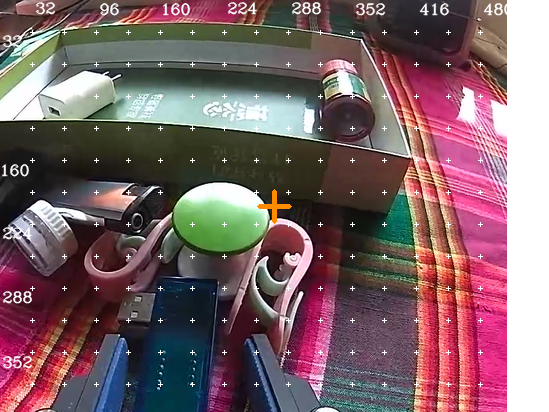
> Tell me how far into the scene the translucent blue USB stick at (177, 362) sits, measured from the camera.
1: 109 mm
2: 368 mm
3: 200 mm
1
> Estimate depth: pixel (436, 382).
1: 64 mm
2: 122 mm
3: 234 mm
2
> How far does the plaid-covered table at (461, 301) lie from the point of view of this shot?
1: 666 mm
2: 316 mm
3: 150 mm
3
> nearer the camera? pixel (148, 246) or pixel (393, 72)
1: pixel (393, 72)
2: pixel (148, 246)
2
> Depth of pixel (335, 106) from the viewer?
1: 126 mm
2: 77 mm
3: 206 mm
3
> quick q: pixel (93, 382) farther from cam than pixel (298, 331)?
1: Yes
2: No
2
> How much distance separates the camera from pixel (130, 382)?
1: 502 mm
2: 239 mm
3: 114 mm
3
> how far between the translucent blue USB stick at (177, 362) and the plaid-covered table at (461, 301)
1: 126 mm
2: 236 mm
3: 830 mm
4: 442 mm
1
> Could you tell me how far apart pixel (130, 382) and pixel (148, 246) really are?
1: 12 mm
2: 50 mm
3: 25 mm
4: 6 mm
2
